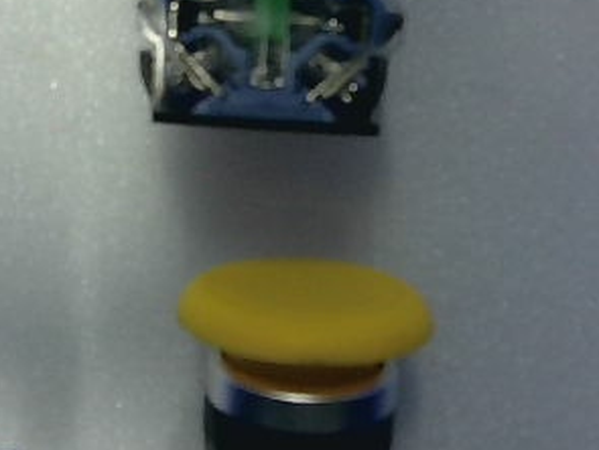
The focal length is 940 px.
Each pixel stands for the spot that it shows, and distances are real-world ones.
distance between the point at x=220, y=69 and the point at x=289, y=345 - 4.1 cm
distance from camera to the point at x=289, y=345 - 13.8 cm
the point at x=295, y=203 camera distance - 16.4 cm
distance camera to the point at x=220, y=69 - 13.0 cm
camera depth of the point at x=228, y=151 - 16.1 cm
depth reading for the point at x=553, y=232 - 16.9 cm
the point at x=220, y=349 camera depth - 14.5 cm
